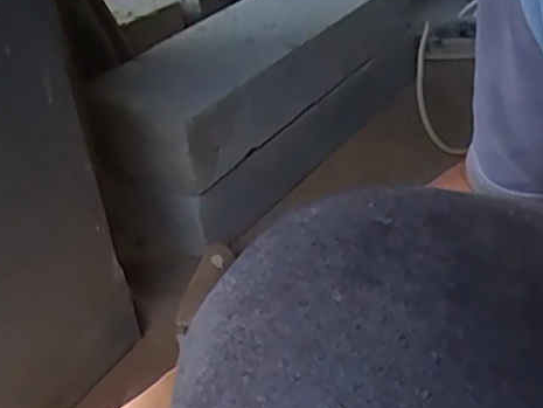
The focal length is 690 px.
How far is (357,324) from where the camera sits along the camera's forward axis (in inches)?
5.89

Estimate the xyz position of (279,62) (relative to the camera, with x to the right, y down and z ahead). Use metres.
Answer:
(0.011, -0.183, 0.887)

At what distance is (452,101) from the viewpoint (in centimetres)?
108.4

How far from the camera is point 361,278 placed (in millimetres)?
156

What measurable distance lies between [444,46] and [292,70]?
0.573 m

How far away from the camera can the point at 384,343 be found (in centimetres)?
14.6

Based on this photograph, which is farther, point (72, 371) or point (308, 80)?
point (308, 80)

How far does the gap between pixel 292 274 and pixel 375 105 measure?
97.6 centimetres

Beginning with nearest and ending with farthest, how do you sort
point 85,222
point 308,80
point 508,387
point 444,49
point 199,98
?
point 508,387 → point 85,222 → point 199,98 → point 308,80 → point 444,49

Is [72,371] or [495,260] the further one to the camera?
[72,371]

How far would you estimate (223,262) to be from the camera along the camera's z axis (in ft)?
2.555

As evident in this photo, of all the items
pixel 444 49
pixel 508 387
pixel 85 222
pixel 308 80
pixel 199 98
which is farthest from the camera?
pixel 444 49

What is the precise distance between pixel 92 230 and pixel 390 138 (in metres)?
0.625

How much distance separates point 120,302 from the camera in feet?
2.392

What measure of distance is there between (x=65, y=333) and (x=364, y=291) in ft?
1.950

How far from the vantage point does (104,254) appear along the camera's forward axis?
696 millimetres

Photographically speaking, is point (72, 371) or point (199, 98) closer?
point (72, 371)

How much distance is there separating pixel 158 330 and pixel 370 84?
0.552 meters

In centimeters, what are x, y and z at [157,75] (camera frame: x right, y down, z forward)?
(-14.2, -16.0, 85.1)

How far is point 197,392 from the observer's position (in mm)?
174

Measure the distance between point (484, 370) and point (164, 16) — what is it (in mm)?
1016

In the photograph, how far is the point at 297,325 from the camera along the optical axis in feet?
0.518

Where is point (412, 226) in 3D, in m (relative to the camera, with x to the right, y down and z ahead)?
(0.035, 0.005, 0.167)
